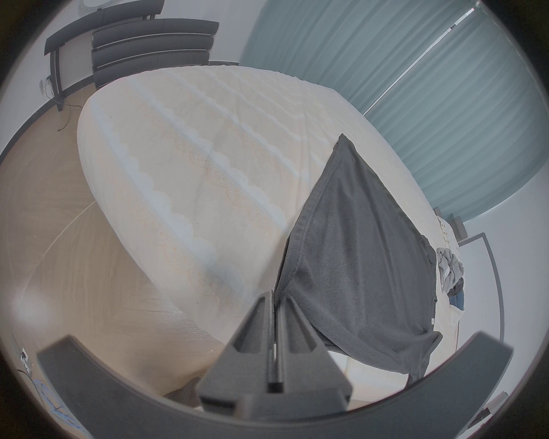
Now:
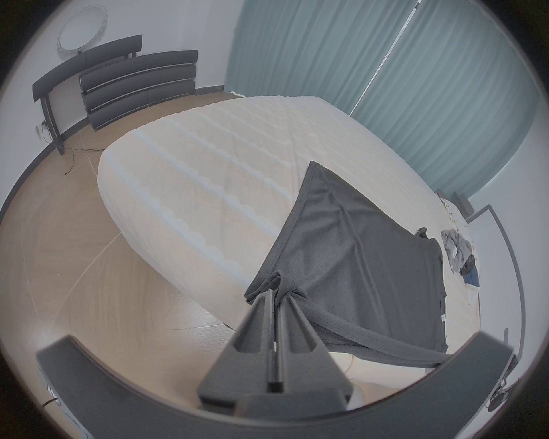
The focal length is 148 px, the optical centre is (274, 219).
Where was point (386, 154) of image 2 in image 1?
[394, 160]
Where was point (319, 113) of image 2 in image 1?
[334, 103]
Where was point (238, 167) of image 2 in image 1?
[237, 126]
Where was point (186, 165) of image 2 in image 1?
[173, 113]
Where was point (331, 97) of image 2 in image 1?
[347, 94]
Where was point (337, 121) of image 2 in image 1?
[351, 115]
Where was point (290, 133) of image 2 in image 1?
[304, 110]
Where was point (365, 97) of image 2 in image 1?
[382, 100]
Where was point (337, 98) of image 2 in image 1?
[354, 95]
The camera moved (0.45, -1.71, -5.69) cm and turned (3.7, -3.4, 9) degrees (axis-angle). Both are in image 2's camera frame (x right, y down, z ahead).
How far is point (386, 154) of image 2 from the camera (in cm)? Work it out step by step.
In image 1: (394, 160)
Lens distortion: too large to triangulate
Estimated depth: about 73.1 cm
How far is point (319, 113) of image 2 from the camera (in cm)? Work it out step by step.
In image 1: (334, 103)
Lens distortion: too large to triangulate
Estimated depth: about 65.3 cm
